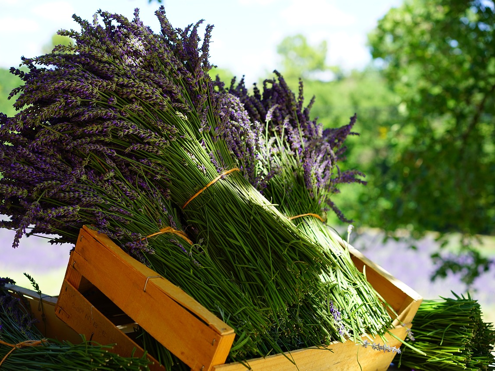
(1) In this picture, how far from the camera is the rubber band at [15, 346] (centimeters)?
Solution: 84.4 cm
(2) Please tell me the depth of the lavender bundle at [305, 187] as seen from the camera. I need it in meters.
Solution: 1.108 m
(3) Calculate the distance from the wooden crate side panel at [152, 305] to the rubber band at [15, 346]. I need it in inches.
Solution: 7.9 in
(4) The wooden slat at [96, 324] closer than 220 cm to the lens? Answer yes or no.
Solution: yes
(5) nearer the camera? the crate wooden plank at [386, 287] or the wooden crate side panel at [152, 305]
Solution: the wooden crate side panel
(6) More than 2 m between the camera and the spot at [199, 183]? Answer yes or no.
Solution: no
